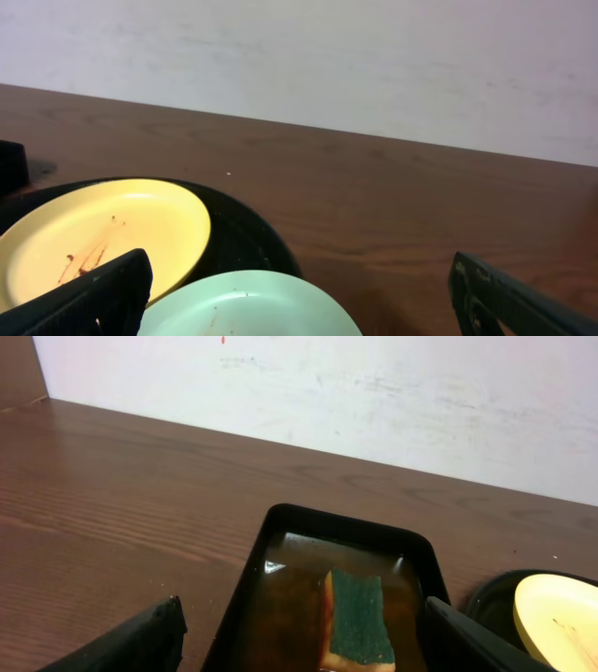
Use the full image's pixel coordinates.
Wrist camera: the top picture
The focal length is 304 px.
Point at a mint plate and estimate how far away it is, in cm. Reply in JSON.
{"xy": [253, 308], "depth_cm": 24.8}
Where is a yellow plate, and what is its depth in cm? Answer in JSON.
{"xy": [103, 232], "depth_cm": 31.1}
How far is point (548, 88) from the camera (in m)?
0.544
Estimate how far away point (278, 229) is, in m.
0.351
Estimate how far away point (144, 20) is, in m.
0.542
